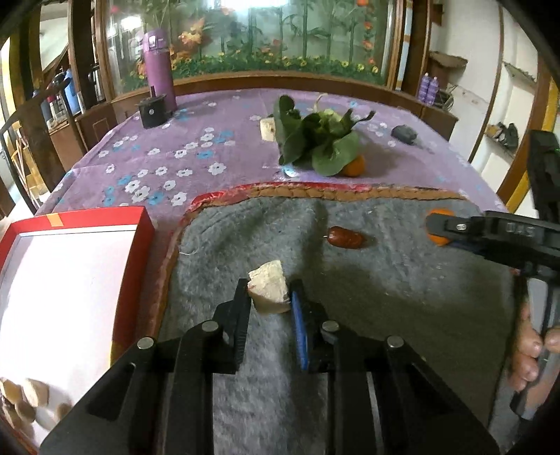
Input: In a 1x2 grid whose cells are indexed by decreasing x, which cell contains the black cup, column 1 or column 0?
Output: column 1
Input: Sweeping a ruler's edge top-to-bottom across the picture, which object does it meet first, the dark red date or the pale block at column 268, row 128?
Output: the pale block
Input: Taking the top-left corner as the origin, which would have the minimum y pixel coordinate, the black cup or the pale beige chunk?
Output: the black cup
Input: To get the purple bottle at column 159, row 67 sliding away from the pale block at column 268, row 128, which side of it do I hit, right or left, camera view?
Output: right
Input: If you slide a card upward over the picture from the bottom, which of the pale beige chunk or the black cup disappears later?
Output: the black cup
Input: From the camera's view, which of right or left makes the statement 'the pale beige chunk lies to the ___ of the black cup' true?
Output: right
